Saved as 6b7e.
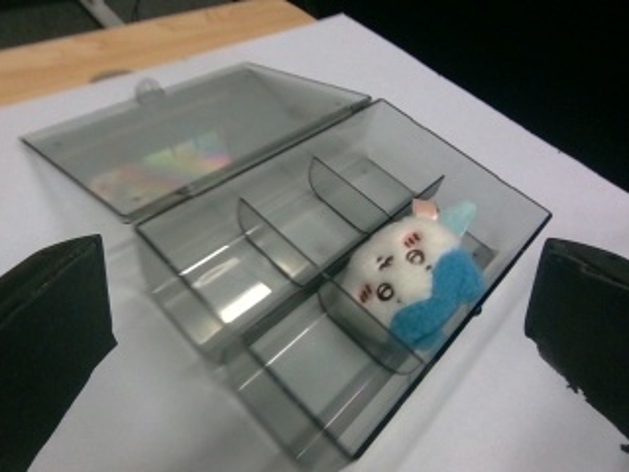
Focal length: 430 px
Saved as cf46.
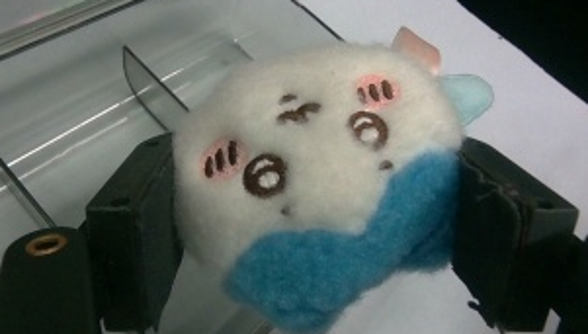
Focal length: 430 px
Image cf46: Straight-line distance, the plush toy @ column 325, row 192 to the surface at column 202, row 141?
around 0.024 m
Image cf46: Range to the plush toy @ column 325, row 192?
around 0.067 m
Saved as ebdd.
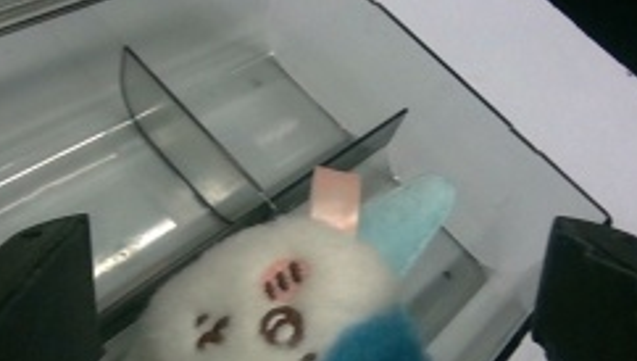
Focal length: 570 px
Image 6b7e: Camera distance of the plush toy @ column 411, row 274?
around 0.196 m
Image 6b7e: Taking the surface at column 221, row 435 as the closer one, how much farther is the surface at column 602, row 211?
around 0.167 m
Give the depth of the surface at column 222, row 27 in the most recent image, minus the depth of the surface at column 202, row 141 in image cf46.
0.110 m
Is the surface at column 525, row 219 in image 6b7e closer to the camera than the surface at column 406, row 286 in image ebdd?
no
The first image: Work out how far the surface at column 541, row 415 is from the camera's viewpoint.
around 0.216 m
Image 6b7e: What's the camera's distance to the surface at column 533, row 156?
around 0.366 m
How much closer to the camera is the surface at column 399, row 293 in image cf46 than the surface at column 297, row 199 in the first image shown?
0.092 m
